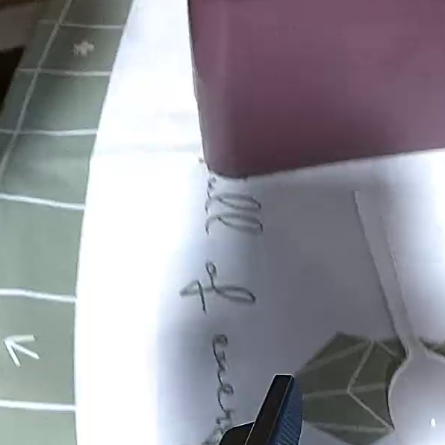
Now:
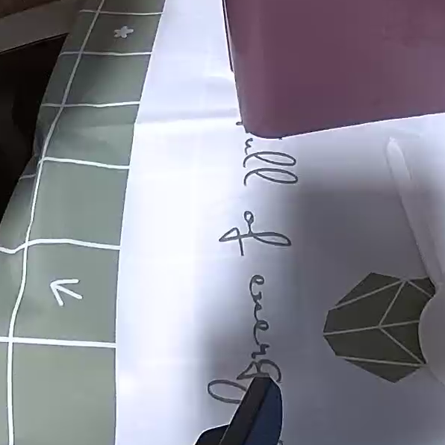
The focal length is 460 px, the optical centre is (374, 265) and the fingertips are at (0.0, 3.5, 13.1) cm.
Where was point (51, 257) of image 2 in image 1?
[4, 311]
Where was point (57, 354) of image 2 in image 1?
[16, 417]
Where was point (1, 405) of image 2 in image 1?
out of view
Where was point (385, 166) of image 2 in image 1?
[354, 214]
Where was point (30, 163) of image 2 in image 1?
out of view
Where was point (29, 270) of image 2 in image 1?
out of view
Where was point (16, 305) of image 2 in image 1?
out of view
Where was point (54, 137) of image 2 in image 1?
[7, 170]
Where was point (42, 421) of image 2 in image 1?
out of view
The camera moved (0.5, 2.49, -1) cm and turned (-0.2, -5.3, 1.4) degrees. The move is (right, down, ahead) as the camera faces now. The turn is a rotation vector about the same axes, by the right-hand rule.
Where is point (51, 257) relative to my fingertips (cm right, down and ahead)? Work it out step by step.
Same point in image 1: (4, 311)
Lens distortion: too large to triangulate
Depth by eye ≈ 16.9 cm
Right of the camera ≈ -14.5 cm
Down from the camera ≈ -0.3 cm
From the fingertips = (right, down, depth) - fingertips = (-14.5, -0.3, 16.9) - (0.0, 3.5, 13.1) = (-14.5, -3.8, 3.8) cm
Between the fingers? no
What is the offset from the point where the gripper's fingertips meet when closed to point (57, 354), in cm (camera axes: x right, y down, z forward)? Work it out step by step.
Same point in image 1: (16, 417)
Lens distortion: too large to triangulate
Depth by eye ≈ 15.4 cm
Right of the camera ≈ -13.0 cm
Down from the camera ≈ 3.7 cm
From the fingertips = (right, down, depth) - fingertips = (-13.0, 3.7, 15.4) - (0.0, 3.5, 13.1) = (-13.0, 0.2, 2.3) cm
Between the fingers? no
